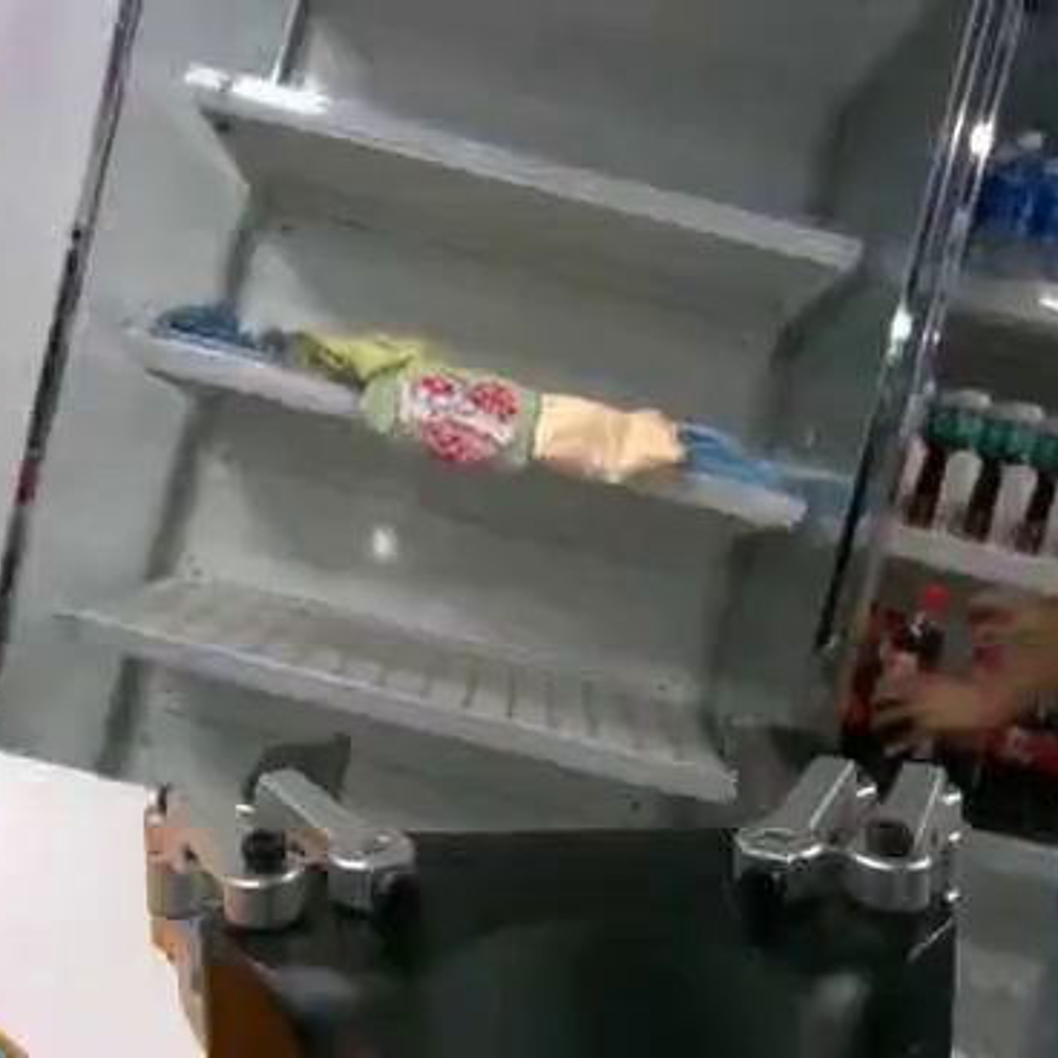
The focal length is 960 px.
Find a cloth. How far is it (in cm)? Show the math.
Location: (605, 441)
Edge pixels: (535, 428), (682, 457)
Size in the image = √((682 - 535)² + (457 - 428)²) = 150 px
Real size ≈ 18.6 cm
Depth = focal length · real size / size in the image = 960 · 18.6 / 150 = 119.0 cm
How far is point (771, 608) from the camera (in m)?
1.284
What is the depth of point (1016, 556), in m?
1.190
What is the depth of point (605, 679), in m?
1.566
